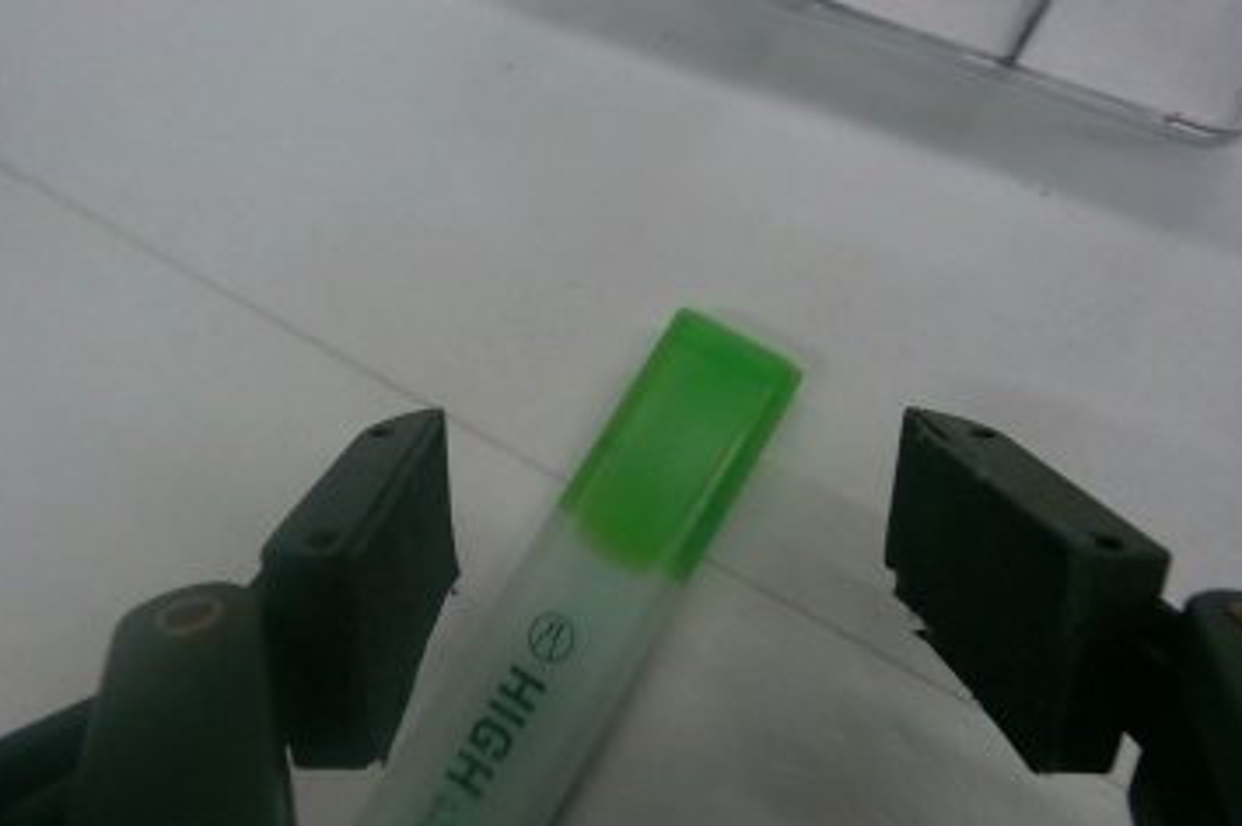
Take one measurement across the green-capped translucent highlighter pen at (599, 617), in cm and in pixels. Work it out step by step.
True size: about 2.3 cm
Edge pixels: (519, 567), (650, 649)
Size in the image = sqrt((650 - 519)^2 + (649 - 567)^2) = 155 px
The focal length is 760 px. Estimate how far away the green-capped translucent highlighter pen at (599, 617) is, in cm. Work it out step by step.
Depth = focal length * true size / size in the image = 760 * 2.3 / 155 = 11.3 cm
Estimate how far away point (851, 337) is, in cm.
13.3
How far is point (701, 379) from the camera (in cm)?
11.9
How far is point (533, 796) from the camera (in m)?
0.108
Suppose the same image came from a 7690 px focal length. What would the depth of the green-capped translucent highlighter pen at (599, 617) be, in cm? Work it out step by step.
Depth = focal length * true size / size in the image = 7690 * 2.3 / 155 = 114.1 cm
